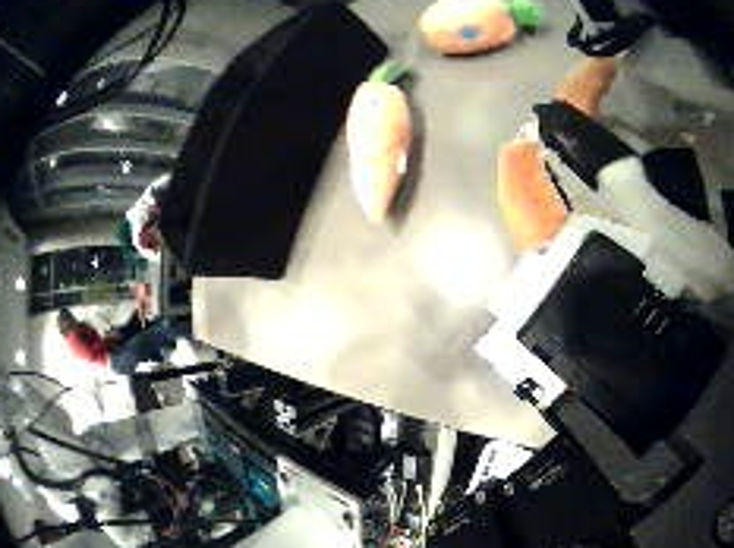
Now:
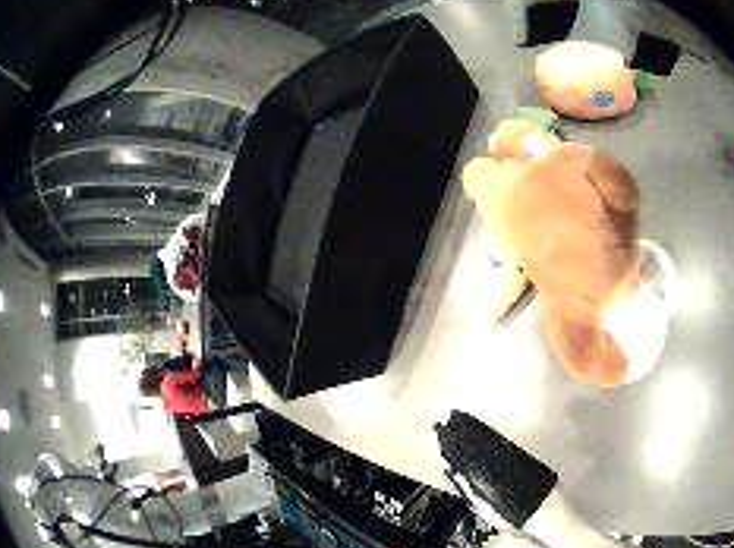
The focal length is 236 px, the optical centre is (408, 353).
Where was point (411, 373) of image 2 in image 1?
[303, 274]
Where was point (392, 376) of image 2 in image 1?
[288, 278]
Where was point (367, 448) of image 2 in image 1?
[272, 359]
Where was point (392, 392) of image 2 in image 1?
[287, 290]
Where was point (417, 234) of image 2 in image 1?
[315, 157]
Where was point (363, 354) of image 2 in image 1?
[261, 251]
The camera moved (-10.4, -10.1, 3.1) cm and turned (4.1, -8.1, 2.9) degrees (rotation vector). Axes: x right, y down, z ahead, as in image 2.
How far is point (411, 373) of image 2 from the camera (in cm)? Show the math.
In image 1: (303, 274)
Lens distortion: too large to triangulate
Estimated depth ≈ 28.5 cm
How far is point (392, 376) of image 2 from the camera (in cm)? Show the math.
In image 1: (288, 278)
Lens distortion: too large to triangulate
Estimated depth ≈ 30.3 cm
